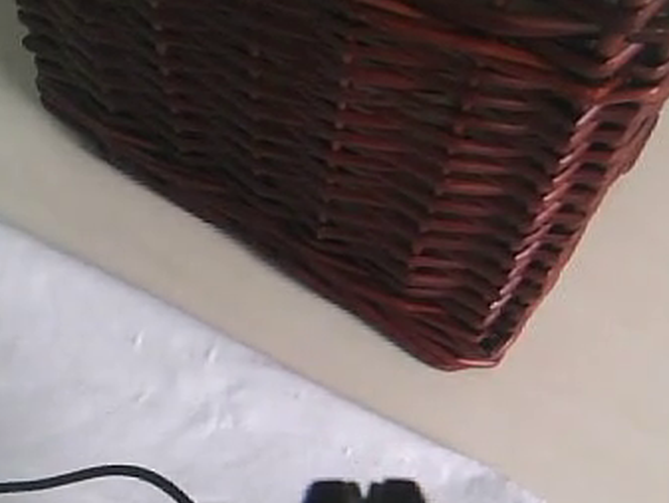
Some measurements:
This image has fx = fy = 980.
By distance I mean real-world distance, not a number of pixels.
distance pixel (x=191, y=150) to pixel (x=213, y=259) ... 0.06 m.
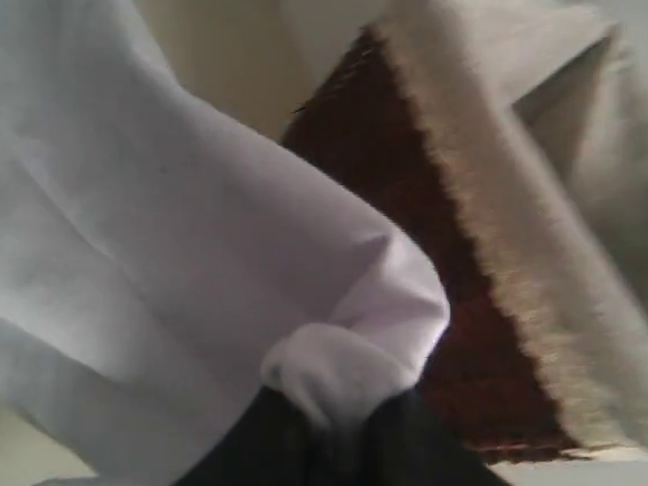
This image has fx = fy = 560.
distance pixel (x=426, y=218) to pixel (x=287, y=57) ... 0.51 m.
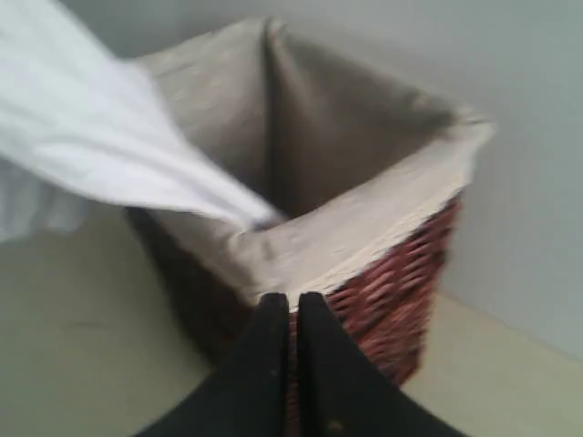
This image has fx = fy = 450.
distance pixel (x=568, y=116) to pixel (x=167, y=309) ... 0.54 m.
